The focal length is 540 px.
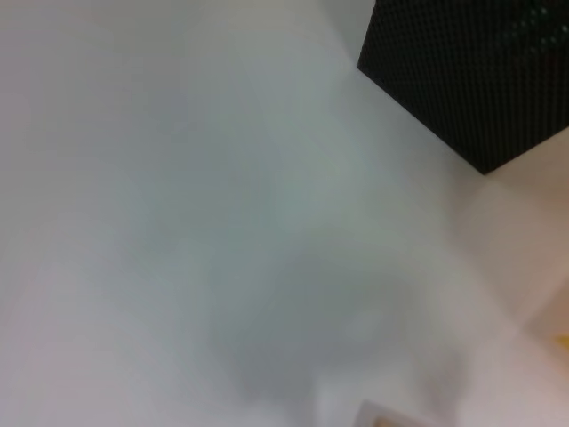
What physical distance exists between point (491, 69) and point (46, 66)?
0.577 feet

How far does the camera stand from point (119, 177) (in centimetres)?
22.1

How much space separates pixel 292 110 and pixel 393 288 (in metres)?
0.084

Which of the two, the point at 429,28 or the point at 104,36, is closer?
the point at 429,28

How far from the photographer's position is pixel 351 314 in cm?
21.3

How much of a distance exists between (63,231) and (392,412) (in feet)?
0.484

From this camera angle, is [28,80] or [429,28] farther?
[28,80]

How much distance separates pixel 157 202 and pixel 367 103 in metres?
0.096

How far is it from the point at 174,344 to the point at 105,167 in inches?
3.03

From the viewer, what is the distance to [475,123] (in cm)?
19.1

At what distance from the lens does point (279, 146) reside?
222 mm

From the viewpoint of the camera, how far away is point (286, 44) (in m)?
0.228

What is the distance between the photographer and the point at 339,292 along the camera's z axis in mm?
214

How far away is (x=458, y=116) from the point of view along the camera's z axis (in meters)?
0.196

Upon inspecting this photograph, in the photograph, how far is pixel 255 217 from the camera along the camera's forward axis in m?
0.218

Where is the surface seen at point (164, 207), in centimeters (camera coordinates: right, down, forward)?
(-5.1, -0.3, 21.9)

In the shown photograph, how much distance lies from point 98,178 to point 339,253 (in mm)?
103

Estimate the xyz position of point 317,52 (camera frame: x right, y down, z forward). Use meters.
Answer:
(0.011, -0.069, 0.228)

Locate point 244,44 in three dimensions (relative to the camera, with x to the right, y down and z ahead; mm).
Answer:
(-20, -72, 228)

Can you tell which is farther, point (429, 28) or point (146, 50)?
point (146, 50)

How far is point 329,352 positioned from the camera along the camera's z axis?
211 millimetres
